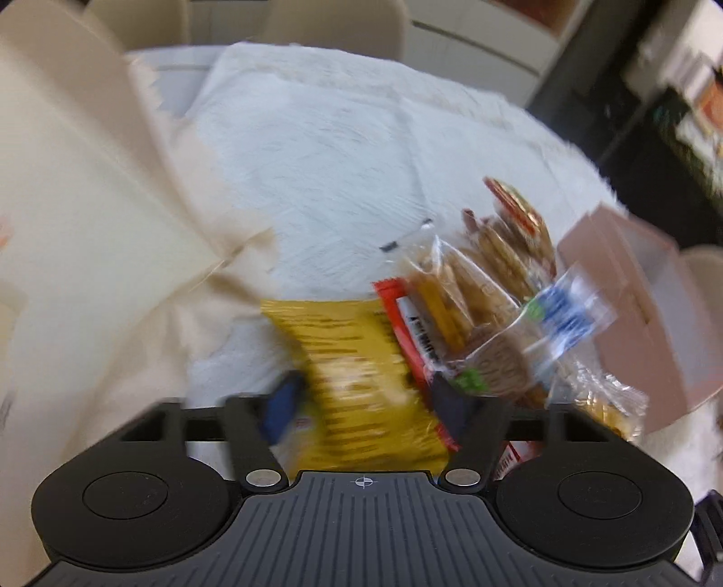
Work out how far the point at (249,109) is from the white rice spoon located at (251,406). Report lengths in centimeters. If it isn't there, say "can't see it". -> can't see it
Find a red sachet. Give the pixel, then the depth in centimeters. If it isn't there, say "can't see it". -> (407,325), 16.6 centimetres
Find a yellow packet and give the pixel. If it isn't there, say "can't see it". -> (362,384)
